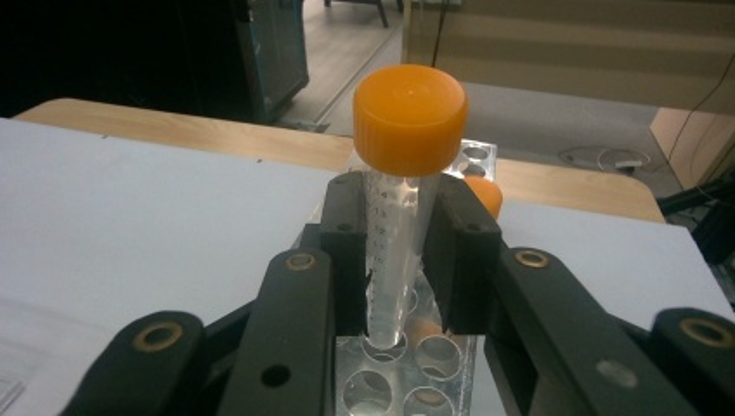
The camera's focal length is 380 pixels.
For the orange cap at column 409, row 103, the width is 1.8 centimetres.
From the viewpoint of this photo, the orange cap at column 409, row 103 is 5.9 centimetres away.
